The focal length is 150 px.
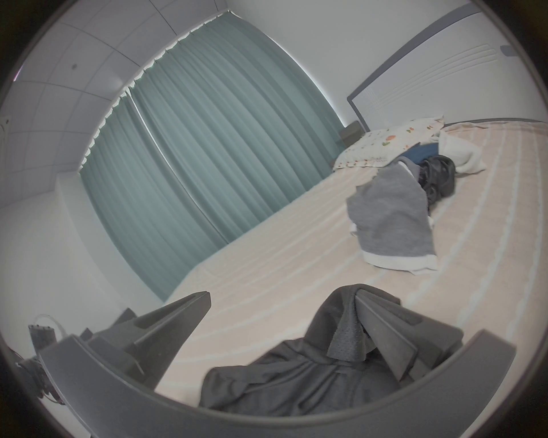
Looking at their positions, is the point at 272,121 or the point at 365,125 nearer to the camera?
the point at 365,125

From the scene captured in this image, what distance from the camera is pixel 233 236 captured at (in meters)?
1.56

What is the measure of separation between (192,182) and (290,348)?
1588 mm

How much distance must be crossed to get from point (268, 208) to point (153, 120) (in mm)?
1660

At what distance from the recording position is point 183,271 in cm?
169.2

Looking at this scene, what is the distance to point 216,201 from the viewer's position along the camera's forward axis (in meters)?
1.45

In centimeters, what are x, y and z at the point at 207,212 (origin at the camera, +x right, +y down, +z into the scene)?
(-68.7, -6.6, 147.6)

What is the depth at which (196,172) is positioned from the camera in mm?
1365

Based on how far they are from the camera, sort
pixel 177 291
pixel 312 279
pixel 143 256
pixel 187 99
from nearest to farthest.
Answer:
pixel 312 279 < pixel 177 291 < pixel 187 99 < pixel 143 256

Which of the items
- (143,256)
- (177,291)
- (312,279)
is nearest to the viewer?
(312,279)

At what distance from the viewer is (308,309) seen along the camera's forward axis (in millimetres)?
254

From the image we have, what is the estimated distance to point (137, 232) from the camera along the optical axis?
1.53m

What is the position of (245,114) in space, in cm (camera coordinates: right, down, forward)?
(-26.1, -100.4, 122.8)

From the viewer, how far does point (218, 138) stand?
1.28 metres

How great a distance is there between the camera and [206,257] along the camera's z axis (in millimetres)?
1614

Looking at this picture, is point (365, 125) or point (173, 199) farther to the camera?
point (173, 199)

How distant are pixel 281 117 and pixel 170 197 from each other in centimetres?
143.5

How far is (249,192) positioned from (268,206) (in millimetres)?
232

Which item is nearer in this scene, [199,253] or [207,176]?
[207,176]

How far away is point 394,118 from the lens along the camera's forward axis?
657 millimetres

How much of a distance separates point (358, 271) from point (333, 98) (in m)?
1.54

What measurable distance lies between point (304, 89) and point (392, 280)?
1721 mm

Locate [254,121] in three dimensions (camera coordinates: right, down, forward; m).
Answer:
(-0.178, -0.930, 1.251)
